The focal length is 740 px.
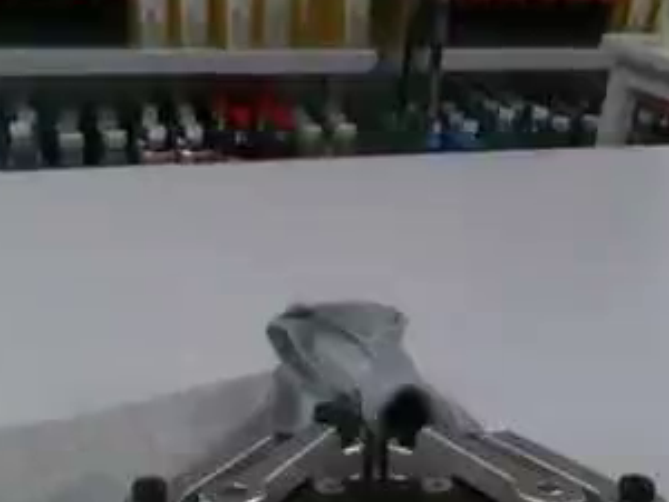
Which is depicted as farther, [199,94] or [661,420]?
[199,94]

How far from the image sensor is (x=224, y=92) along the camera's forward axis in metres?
1.452

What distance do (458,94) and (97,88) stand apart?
30.24 inches

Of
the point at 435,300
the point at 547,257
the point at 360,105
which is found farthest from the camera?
the point at 360,105

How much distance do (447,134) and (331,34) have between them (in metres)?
0.339

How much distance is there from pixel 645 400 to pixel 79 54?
3.518ft

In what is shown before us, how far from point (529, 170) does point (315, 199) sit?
199mm

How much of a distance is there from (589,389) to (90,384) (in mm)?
226

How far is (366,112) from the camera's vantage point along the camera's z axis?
1.425 m

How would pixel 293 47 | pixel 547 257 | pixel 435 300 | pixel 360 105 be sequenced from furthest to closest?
pixel 360 105, pixel 293 47, pixel 547 257, pixel 435 300

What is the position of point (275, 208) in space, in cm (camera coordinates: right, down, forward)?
(-4.1, -2.9, 50.5)

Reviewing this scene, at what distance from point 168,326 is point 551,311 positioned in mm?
207

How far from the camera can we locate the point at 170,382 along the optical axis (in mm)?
326

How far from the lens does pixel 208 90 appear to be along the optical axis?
1.467 metres

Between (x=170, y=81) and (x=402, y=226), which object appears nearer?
(x=402, y=226)

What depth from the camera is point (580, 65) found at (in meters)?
1.480

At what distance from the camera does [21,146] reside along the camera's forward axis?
1.227 m

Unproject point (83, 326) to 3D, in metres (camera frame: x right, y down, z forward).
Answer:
(-0.123, 0.037, 0.360)

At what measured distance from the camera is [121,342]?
0.351 meters

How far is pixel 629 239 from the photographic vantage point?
0.503 metres

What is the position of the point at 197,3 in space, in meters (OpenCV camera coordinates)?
(-0.233, -0.419, 1.231)

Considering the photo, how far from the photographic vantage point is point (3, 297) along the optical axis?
0.378m

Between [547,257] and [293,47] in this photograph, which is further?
[293,47]
